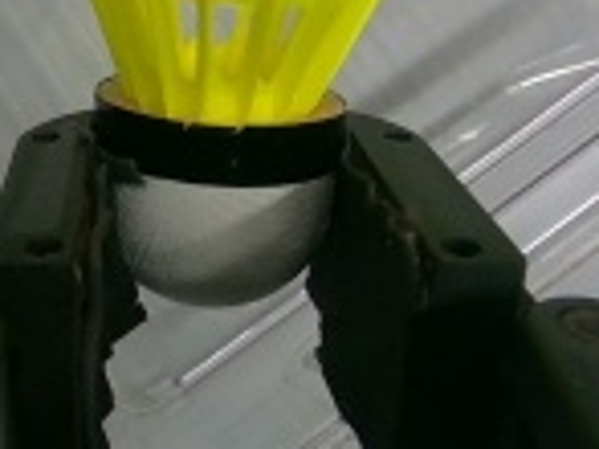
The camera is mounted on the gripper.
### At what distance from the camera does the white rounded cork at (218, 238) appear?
~9.3 centimeters

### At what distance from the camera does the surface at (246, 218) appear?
~9.3 centimeters

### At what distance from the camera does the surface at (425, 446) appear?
~8.3 centimeters

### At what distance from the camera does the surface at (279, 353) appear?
~19.4 centimeters

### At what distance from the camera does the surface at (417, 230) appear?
~8.3 centimeters

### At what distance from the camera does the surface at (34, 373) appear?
~7.4 centimeters

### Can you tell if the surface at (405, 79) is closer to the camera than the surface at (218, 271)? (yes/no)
no

